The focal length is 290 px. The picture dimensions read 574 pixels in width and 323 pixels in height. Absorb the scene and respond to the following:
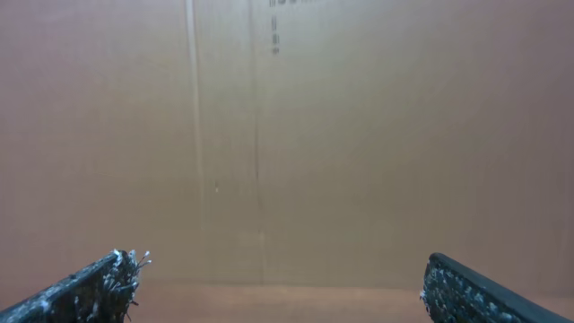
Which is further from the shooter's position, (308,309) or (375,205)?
(375,205)

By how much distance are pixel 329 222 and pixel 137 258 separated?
1.587ft

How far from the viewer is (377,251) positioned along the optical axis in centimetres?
61.2

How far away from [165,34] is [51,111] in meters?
0.364

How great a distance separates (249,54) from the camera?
0.628 metres

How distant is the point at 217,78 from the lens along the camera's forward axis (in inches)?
25.42

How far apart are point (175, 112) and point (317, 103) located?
1.068 feet

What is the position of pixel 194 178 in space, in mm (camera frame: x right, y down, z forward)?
(-209, 44, 675)

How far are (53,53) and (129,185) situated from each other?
1.249 feet

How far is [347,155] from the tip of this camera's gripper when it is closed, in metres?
0.533

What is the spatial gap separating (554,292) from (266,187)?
1.971 ft

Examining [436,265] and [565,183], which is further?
[565,183]

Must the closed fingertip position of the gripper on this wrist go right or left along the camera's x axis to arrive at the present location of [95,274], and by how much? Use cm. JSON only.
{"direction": "left", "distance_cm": 4.8}

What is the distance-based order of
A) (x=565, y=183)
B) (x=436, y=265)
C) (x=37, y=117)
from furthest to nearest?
(x=37, y=117) → (x=565, y=183) → (x=436, y=265)

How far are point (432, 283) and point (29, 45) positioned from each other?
99.2 centimetres

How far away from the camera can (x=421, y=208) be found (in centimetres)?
59.0

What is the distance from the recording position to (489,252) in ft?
1.884

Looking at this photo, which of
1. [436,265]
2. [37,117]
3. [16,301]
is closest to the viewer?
[436,265]

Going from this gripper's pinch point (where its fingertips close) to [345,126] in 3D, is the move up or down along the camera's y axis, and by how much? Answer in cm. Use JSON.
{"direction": "up", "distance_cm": 10.4}

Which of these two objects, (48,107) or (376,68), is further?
(48,107)

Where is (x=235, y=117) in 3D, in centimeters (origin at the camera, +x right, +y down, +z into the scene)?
(-10.8, -9.5, 64.5)

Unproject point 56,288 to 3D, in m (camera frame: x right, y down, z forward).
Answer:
(-0.052, 0.030, 0.066)

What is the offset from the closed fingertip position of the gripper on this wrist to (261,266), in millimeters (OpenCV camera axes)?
(-52, 208, 566)

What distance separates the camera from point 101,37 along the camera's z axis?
68.8 cm

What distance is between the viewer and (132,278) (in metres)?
0.089

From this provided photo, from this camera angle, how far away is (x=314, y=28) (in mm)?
599

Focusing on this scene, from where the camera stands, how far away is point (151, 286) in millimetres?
687
